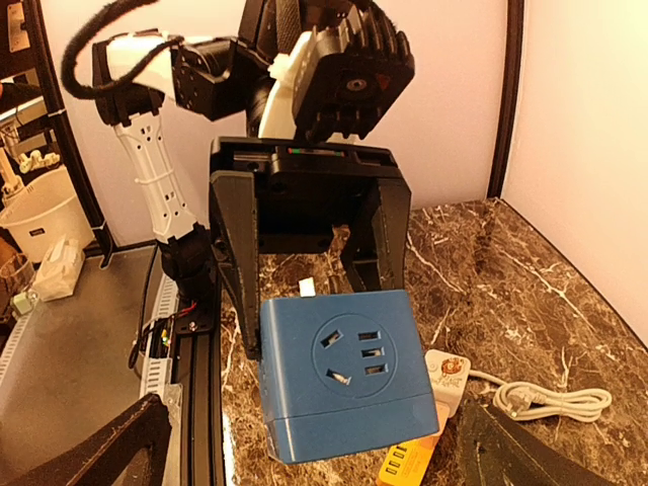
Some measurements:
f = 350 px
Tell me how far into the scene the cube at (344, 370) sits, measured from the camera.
4.5 in.

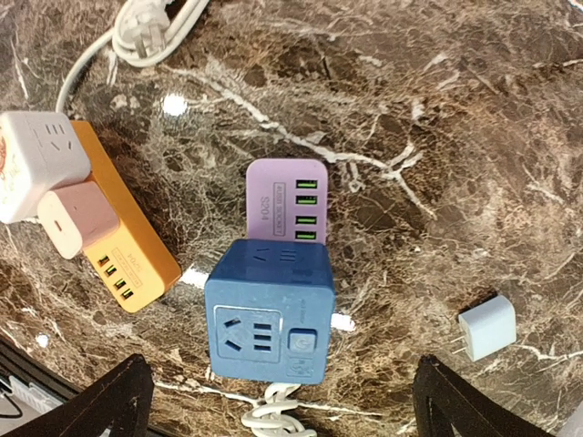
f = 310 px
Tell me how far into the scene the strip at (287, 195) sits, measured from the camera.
7.3 in.

